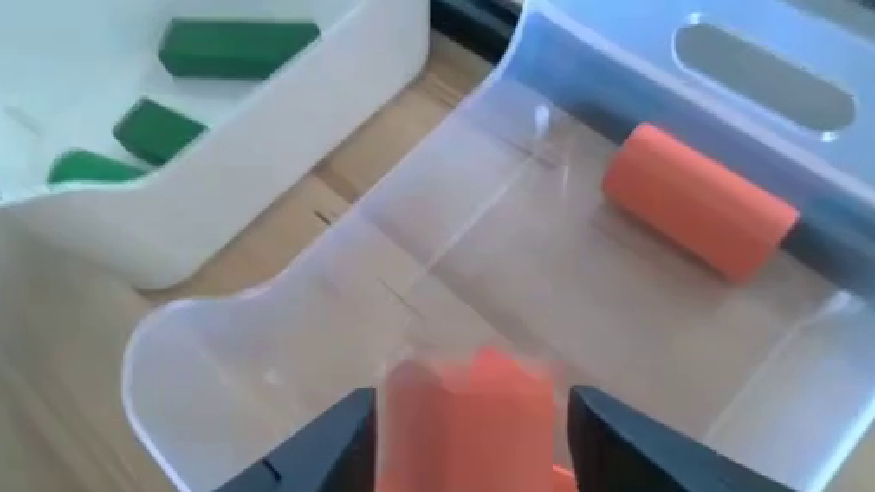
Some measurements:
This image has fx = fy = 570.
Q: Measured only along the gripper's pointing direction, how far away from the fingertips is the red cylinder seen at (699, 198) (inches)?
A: About 4.0 in.
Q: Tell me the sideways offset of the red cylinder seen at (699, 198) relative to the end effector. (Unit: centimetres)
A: Approximately 8.4 cm right.
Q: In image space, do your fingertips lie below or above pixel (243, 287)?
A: In the 2D image, the fingertips are below pixel (243, 287).
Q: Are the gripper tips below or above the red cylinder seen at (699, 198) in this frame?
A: The gripper tips appear below the red cylinder seen at (699, 198) in the frame.
